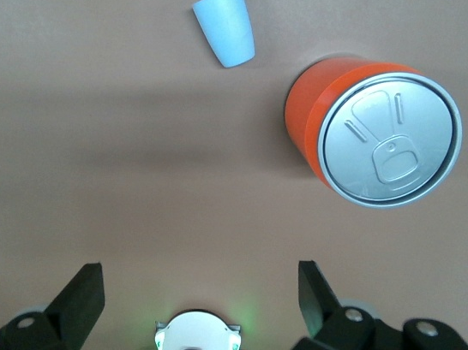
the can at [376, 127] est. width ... 16.2 centimeters.
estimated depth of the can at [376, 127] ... 37.5 centimeters.
